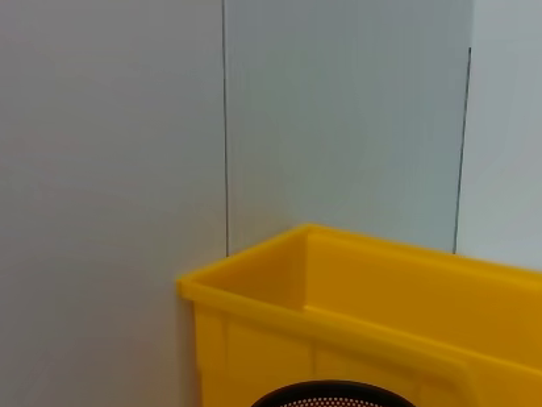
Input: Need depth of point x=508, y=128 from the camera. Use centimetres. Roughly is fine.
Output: 80
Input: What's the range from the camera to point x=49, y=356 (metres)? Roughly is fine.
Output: 0.39
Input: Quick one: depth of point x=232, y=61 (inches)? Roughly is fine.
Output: 19
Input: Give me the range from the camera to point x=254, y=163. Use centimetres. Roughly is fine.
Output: 51
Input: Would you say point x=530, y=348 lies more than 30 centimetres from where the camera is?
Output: Yes
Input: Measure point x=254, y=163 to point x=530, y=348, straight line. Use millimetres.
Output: 206
